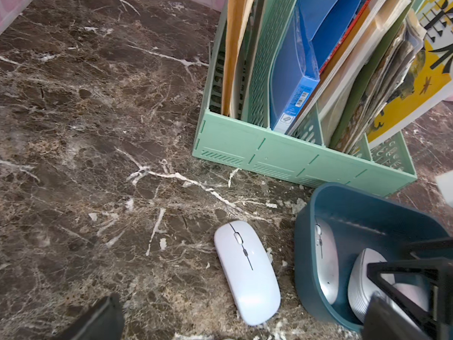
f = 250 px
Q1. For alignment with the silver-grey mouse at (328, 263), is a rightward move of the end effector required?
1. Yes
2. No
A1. 1.

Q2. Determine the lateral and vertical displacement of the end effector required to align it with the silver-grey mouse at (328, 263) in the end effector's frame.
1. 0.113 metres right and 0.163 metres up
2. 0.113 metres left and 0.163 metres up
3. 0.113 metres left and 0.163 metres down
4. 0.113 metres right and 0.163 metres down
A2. 4.

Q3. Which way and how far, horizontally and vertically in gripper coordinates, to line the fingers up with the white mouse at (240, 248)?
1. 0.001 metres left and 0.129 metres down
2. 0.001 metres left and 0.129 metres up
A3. 1.

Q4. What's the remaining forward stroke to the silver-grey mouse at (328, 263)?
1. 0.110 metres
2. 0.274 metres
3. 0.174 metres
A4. 3.

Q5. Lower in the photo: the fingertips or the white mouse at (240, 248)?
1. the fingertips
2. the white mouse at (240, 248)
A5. 1.

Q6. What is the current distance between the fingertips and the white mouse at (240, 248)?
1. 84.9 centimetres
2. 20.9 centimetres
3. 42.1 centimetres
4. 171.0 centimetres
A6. 2.

